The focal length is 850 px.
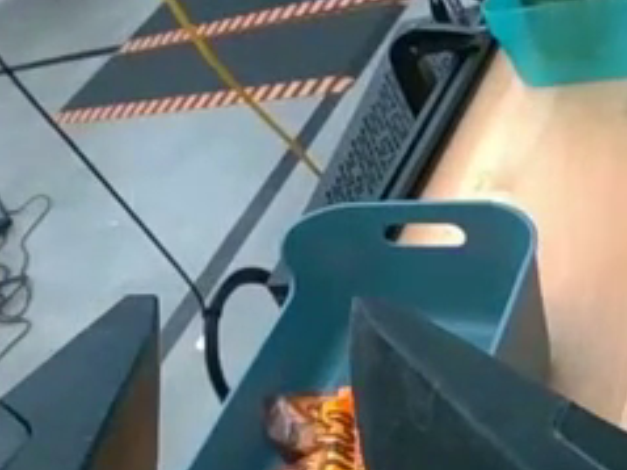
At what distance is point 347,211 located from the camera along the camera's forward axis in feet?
1.525

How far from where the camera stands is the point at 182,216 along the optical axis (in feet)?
8.123

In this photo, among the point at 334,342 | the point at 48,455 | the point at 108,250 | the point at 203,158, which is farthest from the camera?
the point at 203,158

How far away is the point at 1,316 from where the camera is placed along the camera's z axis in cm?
245.6

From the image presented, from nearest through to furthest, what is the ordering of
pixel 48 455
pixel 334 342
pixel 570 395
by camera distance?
pixel 48 455, pixel 570 395, pixel 334 342

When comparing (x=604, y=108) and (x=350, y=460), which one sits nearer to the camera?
(x=350, y=460)

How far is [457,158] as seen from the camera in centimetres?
59.9

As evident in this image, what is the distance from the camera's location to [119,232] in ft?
8.361

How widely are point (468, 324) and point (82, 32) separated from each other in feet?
13.504

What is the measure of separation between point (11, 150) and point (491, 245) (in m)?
3.298

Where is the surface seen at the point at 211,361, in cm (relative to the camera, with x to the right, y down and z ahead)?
(-18.3, 22.0, 149.1)

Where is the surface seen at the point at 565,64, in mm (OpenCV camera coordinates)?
(166, -115, 596)

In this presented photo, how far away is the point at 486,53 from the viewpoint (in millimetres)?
665

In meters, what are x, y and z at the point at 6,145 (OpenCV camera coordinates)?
(-1.323, -0.381, 3.503)

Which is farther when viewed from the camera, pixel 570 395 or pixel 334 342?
pixel 334 342

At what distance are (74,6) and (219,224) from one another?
2.862m

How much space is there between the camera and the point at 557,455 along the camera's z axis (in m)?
0.069

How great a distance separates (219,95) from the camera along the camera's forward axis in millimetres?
2962

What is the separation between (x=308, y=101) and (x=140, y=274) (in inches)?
30.46

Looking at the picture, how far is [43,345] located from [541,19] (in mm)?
1943

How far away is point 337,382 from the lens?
478mm

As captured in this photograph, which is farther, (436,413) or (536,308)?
(536,308)

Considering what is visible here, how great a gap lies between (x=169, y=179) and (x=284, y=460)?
2.301 m
